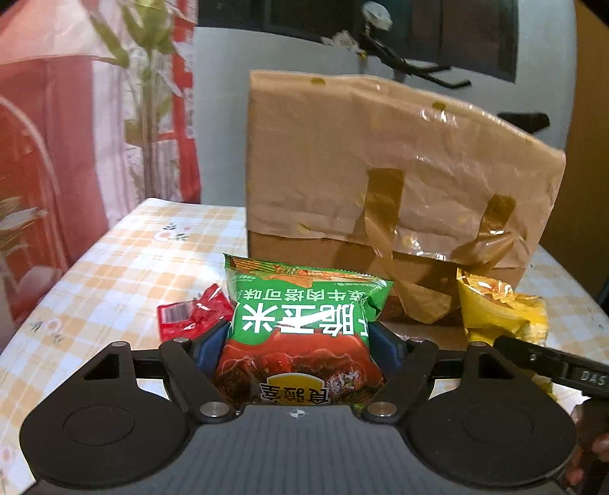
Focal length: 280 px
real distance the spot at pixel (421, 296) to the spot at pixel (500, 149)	15.4 centimetres.
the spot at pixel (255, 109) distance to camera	19.1 centimetres.
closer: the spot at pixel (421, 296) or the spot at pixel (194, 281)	The spot at pixel (421, 296).
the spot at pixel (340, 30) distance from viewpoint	131.2 centimetres.
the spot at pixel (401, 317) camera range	28.0 centimetres.
